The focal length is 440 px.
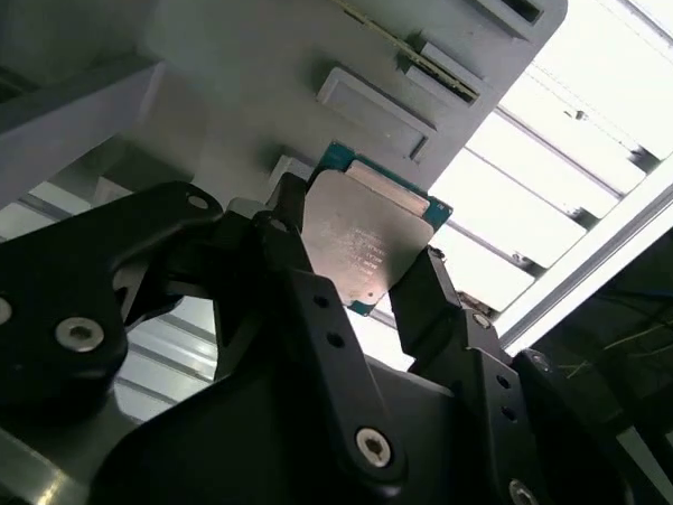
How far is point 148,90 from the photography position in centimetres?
20.6

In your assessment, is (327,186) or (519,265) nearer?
(327,186)

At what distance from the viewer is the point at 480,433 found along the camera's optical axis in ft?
0.252

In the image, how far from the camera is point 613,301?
125.5 cm

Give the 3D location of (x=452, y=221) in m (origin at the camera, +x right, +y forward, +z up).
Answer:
(0.066, 0.253, 0.018)

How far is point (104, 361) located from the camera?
0.059 m

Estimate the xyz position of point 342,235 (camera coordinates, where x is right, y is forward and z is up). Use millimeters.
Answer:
(2, 143, 5)

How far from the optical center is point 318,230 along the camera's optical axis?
142 millimetres

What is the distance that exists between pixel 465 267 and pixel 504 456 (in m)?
0.203

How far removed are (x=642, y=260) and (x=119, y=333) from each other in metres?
1.379

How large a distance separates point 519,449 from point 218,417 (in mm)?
51

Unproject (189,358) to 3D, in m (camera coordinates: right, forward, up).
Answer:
(-0.105, 0.316, -0.076)

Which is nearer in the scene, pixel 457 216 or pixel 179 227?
pixel 179 227

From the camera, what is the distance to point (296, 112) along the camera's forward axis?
21.4cm

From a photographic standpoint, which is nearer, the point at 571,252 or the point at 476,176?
the point at 476,176

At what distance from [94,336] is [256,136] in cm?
17.4

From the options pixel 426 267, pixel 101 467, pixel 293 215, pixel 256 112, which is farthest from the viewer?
pixel 256 112

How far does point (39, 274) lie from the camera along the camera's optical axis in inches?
2.61

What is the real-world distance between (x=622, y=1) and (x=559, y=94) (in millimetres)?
43

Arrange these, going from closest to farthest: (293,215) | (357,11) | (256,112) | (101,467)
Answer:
(101,467) < (293,215) < (357,11) < (256,112)

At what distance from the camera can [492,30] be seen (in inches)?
7.58

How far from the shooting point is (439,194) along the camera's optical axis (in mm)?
241

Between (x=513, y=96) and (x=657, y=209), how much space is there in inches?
4.25
